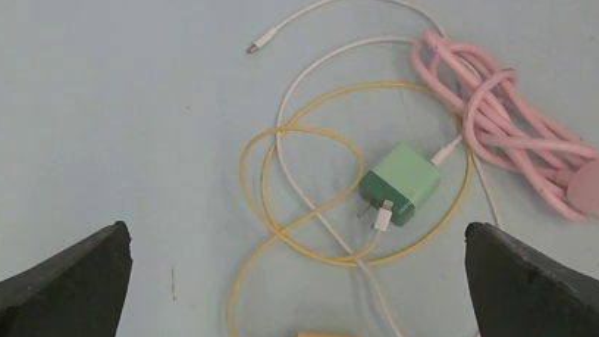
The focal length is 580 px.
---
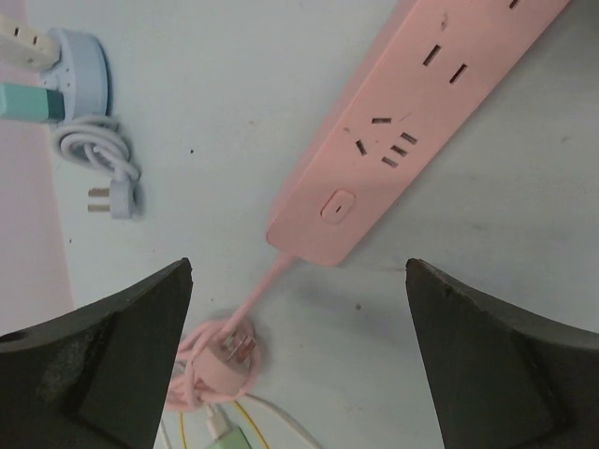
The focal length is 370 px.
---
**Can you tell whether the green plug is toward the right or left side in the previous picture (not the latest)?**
right

